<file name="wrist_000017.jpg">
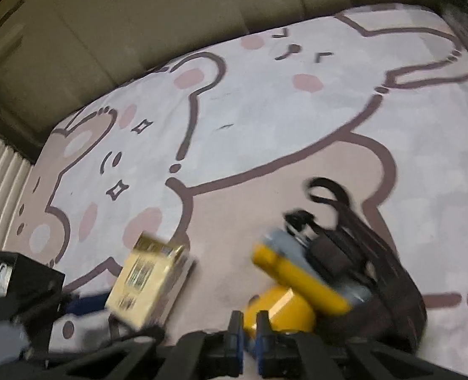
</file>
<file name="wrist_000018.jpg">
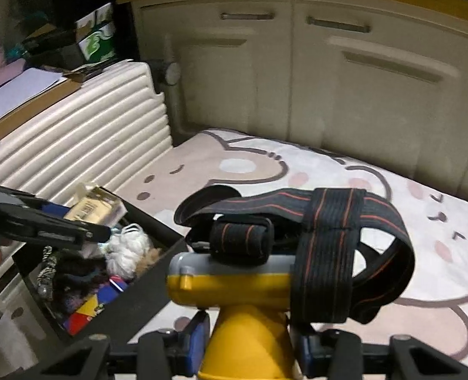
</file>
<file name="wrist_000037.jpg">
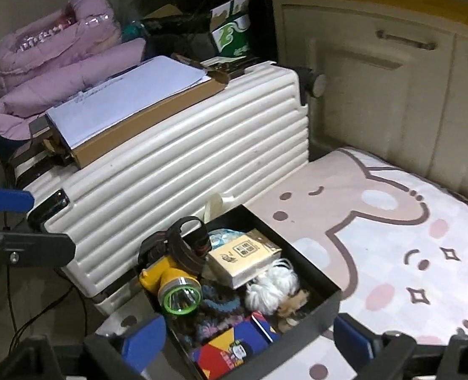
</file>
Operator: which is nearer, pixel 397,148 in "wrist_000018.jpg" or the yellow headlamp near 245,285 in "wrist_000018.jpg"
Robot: The yellow headlamp near 245,285 in "wrist_000018.jpg"
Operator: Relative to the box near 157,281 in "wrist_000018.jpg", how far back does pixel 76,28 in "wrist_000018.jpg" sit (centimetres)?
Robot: 23.8 cm
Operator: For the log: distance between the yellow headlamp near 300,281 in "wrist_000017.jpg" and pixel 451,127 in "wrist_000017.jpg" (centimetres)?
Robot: 20.9 cm
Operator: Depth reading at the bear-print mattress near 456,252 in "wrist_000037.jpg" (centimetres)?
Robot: 38.0 cm
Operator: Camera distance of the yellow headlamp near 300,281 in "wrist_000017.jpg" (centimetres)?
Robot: 16.3 cm
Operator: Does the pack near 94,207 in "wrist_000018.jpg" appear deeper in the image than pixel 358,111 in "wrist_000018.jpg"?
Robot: No
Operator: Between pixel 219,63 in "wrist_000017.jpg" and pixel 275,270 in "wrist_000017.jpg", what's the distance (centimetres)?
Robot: 33.5 cm
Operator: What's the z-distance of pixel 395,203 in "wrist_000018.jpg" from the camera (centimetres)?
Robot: 45.8 cm
